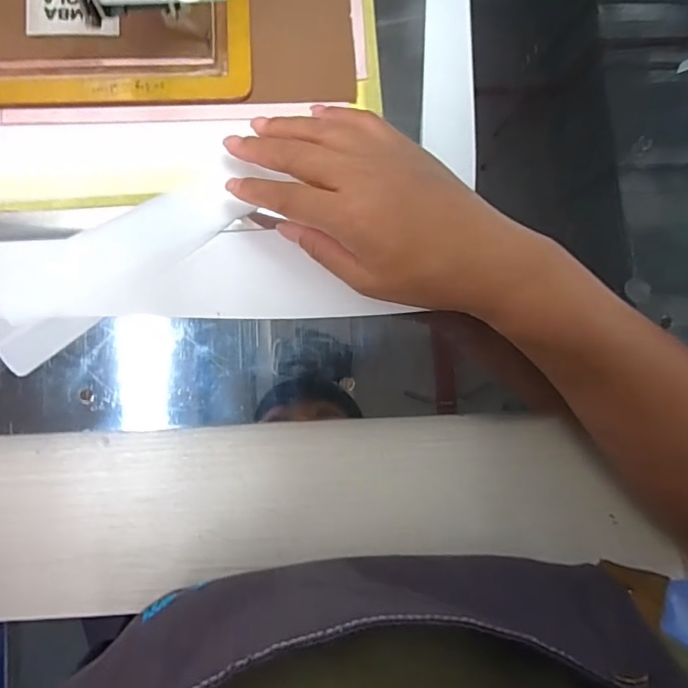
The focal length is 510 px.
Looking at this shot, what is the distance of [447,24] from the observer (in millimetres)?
332

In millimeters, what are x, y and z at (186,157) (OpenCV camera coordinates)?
(-102, -121, 313)

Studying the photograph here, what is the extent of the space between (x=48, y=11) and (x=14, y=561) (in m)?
0.345

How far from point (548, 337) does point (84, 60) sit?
1.082ft

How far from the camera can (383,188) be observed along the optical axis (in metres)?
0.250

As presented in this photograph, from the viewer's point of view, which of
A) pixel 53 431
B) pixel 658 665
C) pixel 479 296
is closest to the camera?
pixel 658 665

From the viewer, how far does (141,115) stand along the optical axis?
1.007ft

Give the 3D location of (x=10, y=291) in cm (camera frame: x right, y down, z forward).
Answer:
(-20.5, -3.3, 29.3)

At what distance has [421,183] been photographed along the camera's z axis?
0.253m

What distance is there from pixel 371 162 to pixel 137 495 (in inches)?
9.61

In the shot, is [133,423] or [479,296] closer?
[479,296]

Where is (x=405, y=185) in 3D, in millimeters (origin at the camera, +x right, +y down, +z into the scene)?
(30, -80, 250)

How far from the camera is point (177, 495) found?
1.045 feet

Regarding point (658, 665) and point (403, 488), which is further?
point (403, 488)

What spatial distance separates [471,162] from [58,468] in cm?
32.4

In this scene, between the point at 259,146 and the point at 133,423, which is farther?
the point at 133,423

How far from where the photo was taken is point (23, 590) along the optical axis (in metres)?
0.302

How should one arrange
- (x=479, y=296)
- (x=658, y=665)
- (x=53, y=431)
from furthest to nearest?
(x=53, y=431) > (x=479, y=296) > (x=658, y=665)

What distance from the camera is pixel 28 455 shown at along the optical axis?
30.0 cm

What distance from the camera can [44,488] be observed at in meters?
0.304

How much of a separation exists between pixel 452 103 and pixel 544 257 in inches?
5.46

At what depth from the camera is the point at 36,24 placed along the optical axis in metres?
0.297

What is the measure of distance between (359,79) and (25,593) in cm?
38.1
